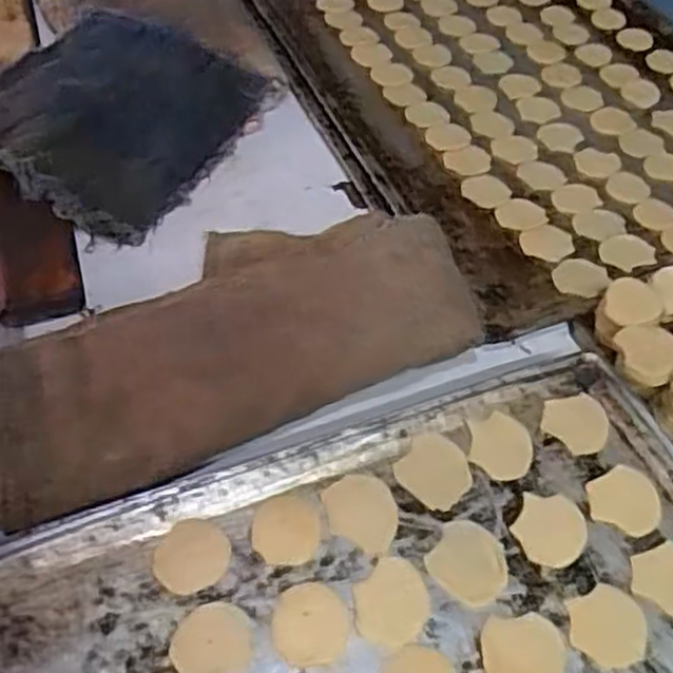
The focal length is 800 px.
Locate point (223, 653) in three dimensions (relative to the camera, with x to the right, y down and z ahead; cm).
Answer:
(-4.3, 12.1, 32.7)

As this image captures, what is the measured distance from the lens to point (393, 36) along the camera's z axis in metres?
0.648

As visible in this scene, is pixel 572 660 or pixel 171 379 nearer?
pixel 572 660

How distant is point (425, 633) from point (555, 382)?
0.460ft

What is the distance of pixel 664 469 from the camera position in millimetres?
375

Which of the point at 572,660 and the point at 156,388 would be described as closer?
the point at 572,660

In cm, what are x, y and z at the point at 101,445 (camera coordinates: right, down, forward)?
(-11.1, 5.1, 39.2)

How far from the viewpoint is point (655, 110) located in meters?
0.595

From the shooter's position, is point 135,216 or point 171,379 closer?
point 171,379

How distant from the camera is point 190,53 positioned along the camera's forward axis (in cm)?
56.9

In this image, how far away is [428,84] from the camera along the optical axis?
602mm

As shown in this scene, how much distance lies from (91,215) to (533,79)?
1.174 ft

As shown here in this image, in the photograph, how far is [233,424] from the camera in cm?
41.3

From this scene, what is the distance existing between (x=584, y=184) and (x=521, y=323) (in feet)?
0.476

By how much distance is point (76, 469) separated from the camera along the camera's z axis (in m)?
0.385

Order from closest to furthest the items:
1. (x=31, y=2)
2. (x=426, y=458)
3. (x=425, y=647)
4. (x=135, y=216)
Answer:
(x=425, y=647), (x=426, y=458), (x=135, y=216), (x=31, y=2)

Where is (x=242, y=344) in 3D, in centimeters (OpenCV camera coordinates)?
(-4.9, 0.3, 42.4)

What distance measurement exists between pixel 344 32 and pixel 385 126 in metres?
0.124

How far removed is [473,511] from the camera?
0.365 m

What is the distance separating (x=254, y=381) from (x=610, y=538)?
186 millimetres

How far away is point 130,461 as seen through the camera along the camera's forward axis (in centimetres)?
39.3

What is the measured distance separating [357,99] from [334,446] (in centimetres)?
31.6

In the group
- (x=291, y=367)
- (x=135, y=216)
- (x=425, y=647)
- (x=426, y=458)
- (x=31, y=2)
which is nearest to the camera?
(x=425, y=647)
